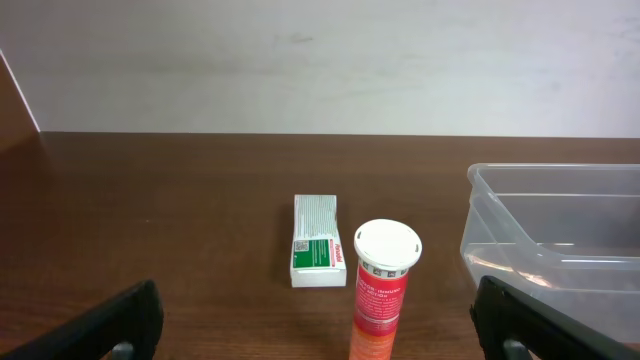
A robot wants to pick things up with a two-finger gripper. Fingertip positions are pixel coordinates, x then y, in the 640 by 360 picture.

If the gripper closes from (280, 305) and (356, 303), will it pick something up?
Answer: No

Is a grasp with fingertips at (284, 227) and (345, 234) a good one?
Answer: Yes

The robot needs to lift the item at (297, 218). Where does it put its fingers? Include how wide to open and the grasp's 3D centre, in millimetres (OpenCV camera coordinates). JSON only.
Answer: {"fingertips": [[284, 243], [346, 241]], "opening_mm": 66, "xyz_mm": [-5, 67, 352]}

